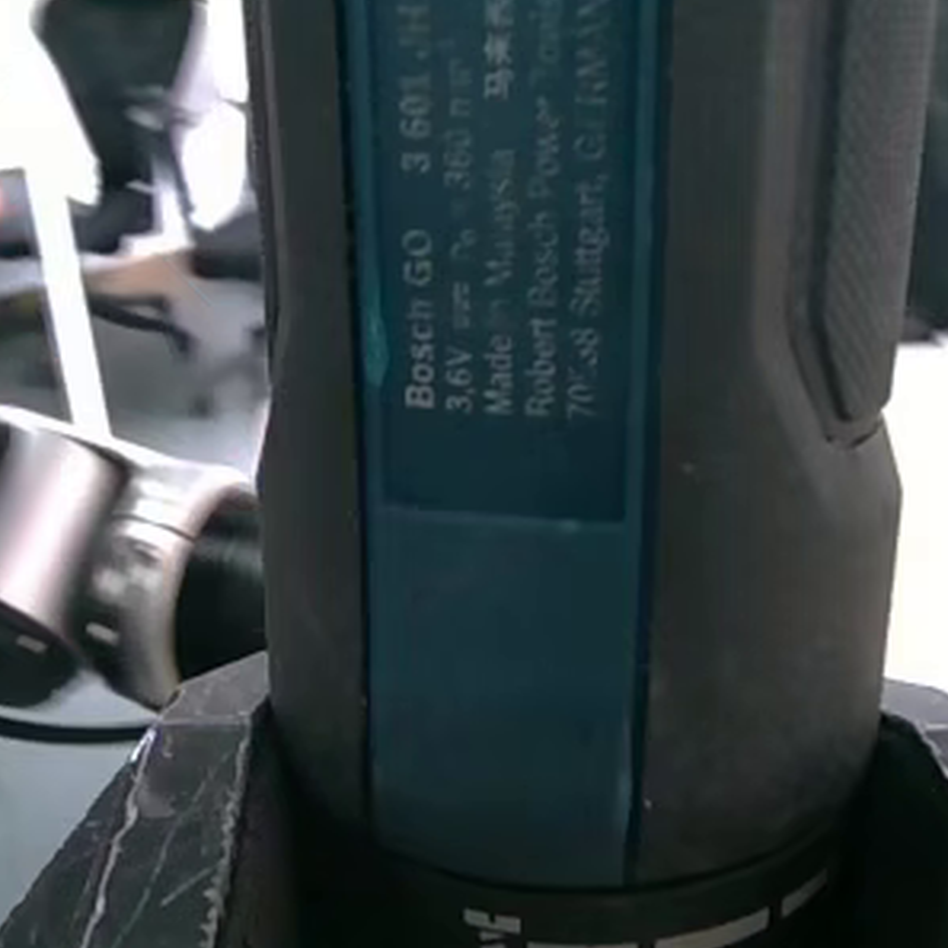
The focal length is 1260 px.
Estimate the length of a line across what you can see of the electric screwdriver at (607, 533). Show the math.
True size ≈ 3.5 cm
Opposite edges: (266, 533), (895, 533)
Apparent size = 895 − 266 = 629 px
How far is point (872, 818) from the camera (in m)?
0.080
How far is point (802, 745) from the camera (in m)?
0.070
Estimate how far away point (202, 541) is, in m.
0.297
